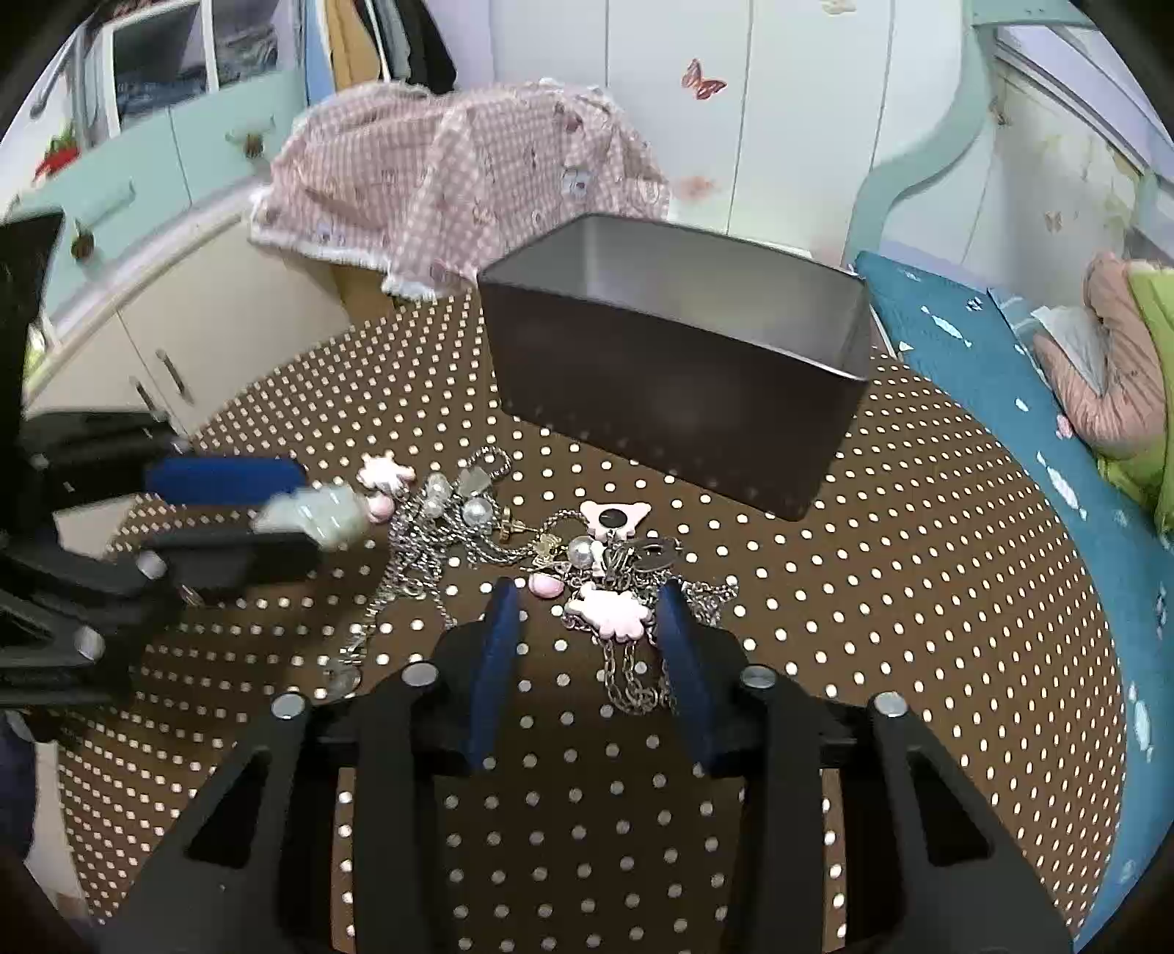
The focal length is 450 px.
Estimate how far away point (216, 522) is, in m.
0.166
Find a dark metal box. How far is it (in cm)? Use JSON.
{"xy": [676, 360], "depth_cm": 13.9}
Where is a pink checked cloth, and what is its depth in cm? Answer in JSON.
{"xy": [470, 162], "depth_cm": 56.7}
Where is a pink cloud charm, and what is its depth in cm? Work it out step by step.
Location: (613, 611)
Edge pixels: (596, 632), (624, 591)
Span in the image = √((624 − 596)² + (632 − 591)²) = 50 px
Actual span ≈ 1.5 cm
Distance = focal length × actual span / span in the image = 450 × 1.5 / 50 = 13.5 cm
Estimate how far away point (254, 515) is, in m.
0.167
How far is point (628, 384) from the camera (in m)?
0.156
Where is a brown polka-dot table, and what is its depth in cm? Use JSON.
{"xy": [918, 588], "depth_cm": 13.8}
